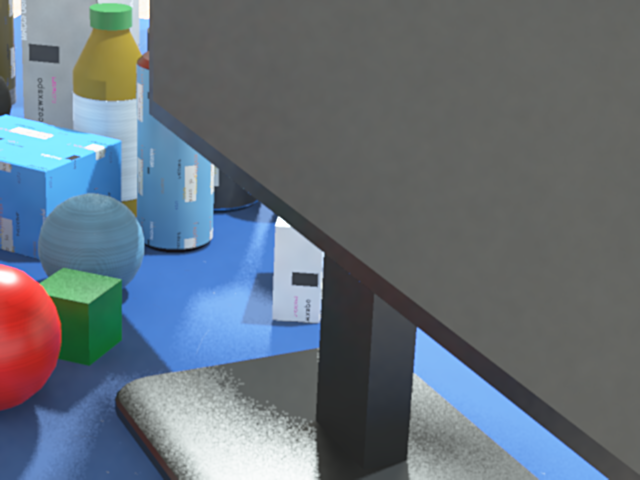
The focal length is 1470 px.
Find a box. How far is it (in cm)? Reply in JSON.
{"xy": [49, 176], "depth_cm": 97.3}
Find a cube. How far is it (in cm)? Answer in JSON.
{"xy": [86, 313], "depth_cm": 83.8}
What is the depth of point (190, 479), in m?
0.717
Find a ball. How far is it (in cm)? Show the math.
Location: (92, 238)
Opposite edges: (40, 231), (143, 246)
Span in the image = sqrt((143 - 40)^2 + (246 - 231)^2) = 104 px
Real span ≈ 6.4 cm
Distance = focal length * real span / span in the image = 1470 * 6.4 / 104 = 90.5 cm
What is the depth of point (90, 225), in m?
0.902
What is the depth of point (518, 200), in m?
0.558
